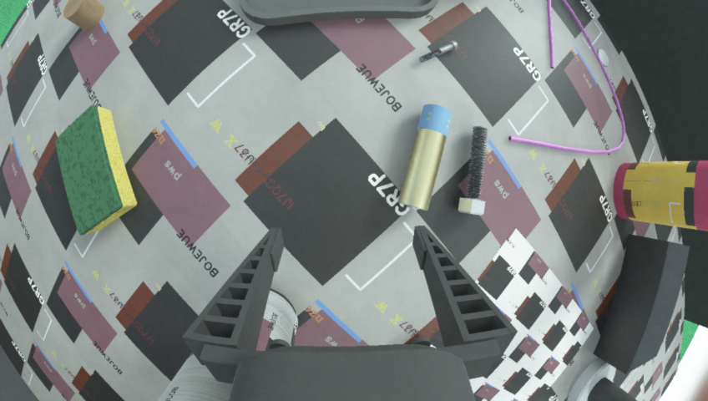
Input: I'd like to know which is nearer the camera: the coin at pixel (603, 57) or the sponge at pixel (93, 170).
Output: The sponge.
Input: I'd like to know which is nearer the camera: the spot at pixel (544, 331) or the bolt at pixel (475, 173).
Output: The bolt at pixel (475, 173).
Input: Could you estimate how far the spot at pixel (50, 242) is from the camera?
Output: 16.4 centimetres.
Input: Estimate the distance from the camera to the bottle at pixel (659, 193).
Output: 16.2 centimetres.
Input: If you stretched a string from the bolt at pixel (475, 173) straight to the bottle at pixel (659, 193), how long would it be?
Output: 21.3 centimetres.
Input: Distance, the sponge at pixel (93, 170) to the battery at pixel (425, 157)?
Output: 23.9 centimetres.
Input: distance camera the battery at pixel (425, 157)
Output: 17.7 centimetres.
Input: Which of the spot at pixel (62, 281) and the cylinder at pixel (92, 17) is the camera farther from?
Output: The spot at pixel (62, 281).
